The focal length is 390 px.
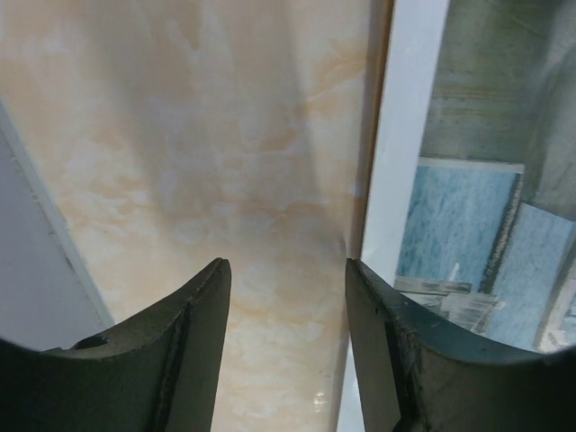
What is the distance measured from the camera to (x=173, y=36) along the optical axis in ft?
0.413

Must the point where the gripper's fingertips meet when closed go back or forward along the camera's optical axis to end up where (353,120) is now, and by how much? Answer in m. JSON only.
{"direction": "back", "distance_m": 0.019}

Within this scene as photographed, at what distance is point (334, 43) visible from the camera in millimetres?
119

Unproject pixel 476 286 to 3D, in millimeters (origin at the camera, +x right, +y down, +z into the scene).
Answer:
(75, 28, 153)

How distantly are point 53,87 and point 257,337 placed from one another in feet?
0.445

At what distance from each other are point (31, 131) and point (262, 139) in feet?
0.308

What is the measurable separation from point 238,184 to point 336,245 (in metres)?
0.045

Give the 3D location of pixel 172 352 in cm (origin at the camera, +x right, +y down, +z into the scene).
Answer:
(-2.1, 2.5, 7.2)

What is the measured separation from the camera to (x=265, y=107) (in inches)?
5.22

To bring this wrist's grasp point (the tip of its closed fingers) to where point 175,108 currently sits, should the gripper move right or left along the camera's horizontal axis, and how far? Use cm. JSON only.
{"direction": "left", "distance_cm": 4.0}

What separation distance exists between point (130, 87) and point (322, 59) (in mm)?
68

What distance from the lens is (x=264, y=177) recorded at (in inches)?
5.72

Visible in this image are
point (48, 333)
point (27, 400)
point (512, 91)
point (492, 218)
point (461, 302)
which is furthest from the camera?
point (48, 333)

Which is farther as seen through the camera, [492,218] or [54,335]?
[54,335]

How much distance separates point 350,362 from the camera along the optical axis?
184 mm

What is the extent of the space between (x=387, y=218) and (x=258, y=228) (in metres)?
0.050

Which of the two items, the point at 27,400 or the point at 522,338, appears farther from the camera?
the point at 522,338

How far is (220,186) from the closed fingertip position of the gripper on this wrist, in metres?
0.040

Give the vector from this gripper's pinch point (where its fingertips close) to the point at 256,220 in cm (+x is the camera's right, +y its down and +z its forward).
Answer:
(-1.2, -1.7, 0.6)

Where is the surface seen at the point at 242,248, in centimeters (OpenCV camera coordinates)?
(-1.9, 1.4, 16.3)

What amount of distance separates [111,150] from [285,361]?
0.125 meters

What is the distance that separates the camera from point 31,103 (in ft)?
0.480

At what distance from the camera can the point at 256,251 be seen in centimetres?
16.2

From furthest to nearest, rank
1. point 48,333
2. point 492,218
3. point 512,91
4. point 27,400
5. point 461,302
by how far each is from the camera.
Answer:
point 48,333, point 461,302, point 492,218, point 512,91, point 27,400

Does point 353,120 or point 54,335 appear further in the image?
point 54,335

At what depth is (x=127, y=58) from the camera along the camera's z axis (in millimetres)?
132

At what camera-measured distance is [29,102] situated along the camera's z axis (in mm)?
146
